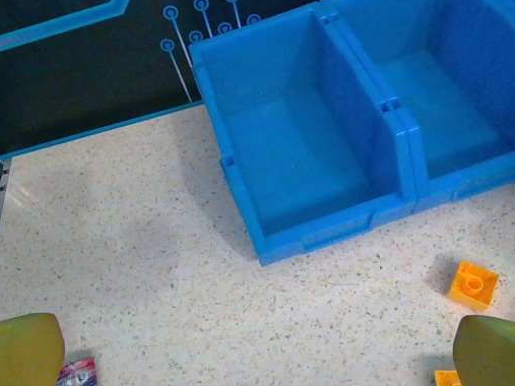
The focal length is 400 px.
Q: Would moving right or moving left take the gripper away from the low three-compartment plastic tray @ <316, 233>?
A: Left.
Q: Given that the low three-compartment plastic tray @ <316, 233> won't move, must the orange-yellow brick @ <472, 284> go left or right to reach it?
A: Left.
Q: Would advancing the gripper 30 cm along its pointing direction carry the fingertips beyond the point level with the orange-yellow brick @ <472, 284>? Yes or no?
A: Yes.
